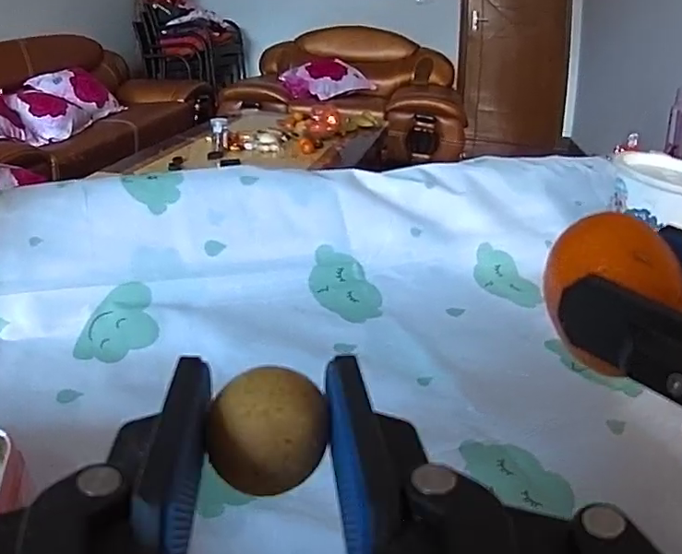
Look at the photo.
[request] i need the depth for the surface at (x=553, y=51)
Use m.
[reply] 3.863 metres
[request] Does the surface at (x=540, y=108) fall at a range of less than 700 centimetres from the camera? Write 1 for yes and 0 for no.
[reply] 1
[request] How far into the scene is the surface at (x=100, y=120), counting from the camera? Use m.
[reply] 2.638 metres
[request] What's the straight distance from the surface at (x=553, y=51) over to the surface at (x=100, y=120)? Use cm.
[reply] 327.1 centimetres
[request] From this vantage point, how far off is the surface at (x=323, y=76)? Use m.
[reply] 3.346 metres
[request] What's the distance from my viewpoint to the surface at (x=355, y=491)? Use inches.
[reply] 3.2 inches
